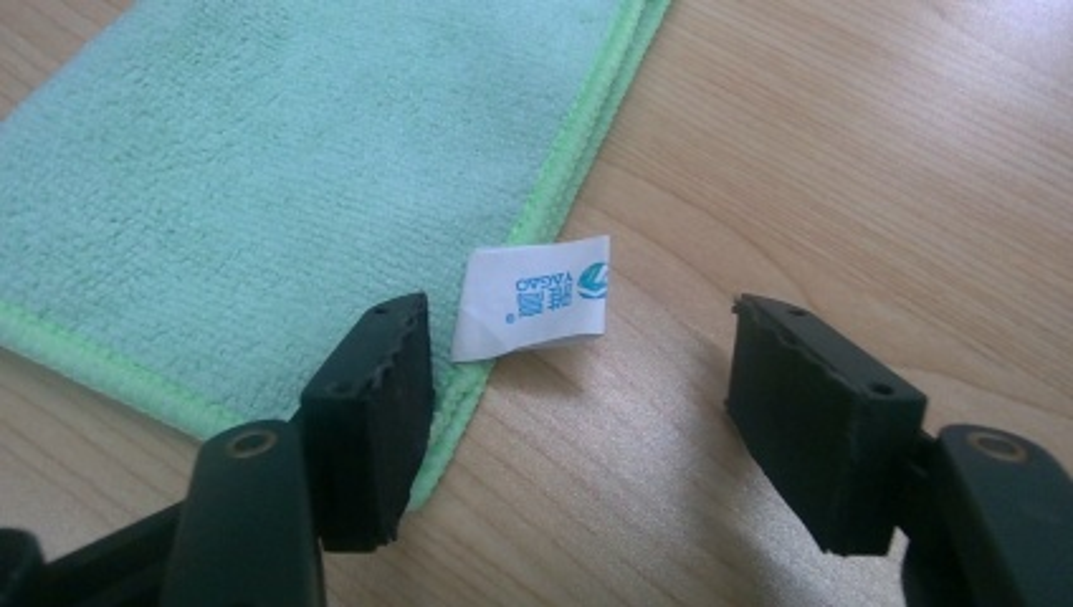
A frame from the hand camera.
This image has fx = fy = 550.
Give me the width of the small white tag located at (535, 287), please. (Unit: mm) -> 21
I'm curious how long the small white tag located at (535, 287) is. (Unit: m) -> 0.030
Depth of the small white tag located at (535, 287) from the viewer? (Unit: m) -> 0.110
